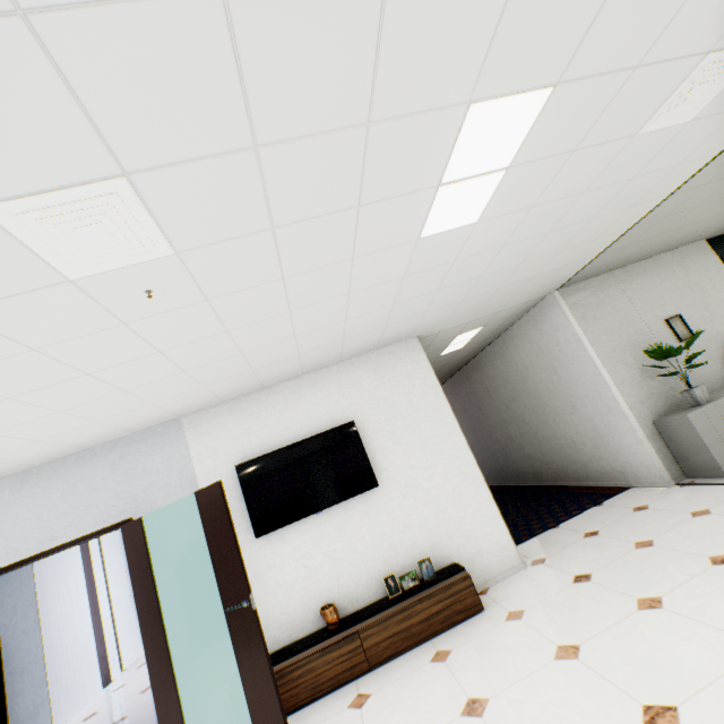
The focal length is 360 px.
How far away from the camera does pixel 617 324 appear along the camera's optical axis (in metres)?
5.38

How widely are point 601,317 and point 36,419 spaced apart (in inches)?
266

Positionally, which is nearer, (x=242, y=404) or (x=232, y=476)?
(x=232, y=476)

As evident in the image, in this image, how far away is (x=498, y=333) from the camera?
6812 millimetres

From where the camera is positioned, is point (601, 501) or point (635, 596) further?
point (601, 501)

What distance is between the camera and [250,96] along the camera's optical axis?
129cm

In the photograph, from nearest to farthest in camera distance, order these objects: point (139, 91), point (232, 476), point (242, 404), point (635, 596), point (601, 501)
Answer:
point (139, 91)
point (635, 596)
point (232, 476)
point (242, 404)
point (601, 501)

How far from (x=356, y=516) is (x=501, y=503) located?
4.42 meters

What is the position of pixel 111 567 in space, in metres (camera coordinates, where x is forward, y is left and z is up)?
(67.31, 46.59, -38.18)

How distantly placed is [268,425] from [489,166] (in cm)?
345

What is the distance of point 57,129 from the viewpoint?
1.16 m

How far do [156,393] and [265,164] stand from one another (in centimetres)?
259

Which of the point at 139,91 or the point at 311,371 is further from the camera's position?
the point at 311,371

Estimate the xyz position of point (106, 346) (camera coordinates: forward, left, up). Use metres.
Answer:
(2.37, 1.67, 0.10)

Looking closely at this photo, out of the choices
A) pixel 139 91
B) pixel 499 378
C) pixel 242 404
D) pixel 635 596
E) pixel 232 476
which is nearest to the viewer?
pixel 139 91

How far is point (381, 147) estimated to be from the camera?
172 centimetres

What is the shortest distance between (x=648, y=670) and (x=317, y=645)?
2605 millimetres

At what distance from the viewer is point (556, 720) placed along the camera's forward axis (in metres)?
2.05

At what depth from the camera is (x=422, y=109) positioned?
1609 mm

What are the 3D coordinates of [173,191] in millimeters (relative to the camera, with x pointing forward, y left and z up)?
(1518, 790, 714)

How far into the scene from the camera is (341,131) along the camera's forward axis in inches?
61.3

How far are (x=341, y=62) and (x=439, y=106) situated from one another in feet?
1.79

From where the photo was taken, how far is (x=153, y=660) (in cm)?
343
